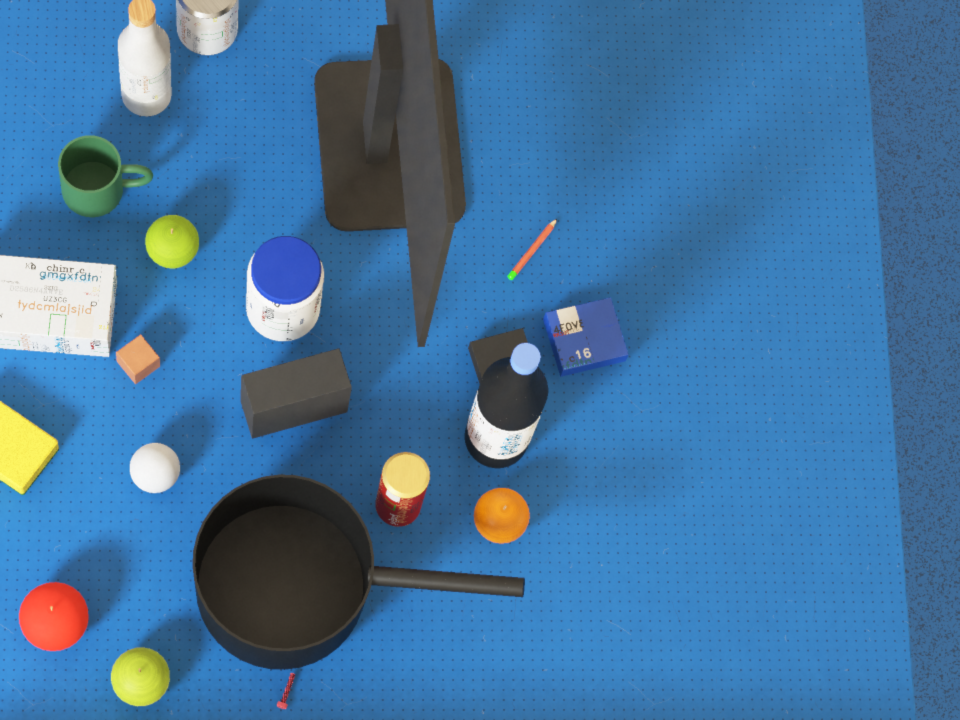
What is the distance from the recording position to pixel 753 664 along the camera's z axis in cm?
299.8

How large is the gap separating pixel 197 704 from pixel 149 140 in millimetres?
688

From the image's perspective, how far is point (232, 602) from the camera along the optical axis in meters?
2.956

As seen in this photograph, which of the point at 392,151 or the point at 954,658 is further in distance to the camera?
the point at 954,658

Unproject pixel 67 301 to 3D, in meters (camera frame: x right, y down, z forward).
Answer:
(-0.474, -0.067, 2.990)

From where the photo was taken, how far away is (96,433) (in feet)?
9.865

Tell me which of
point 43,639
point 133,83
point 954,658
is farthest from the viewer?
point 954,658

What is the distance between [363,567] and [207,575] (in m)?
0.178

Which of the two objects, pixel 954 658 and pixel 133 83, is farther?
pixel 954 658

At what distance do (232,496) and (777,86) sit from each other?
880mm

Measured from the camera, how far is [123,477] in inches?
117.85

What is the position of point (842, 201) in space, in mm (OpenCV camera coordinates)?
(445, -195, 3193)

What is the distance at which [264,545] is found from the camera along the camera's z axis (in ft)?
9.779

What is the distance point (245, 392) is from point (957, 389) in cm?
132.2

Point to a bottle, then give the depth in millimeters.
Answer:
(507, 408), 2850 millimeters

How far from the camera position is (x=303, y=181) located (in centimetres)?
313.1

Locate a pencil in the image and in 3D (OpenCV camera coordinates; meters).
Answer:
(531, 250), at (0.062, -0.132, 3.124)

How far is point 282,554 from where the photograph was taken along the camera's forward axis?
9.774ft

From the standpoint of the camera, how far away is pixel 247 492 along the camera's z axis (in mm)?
2915
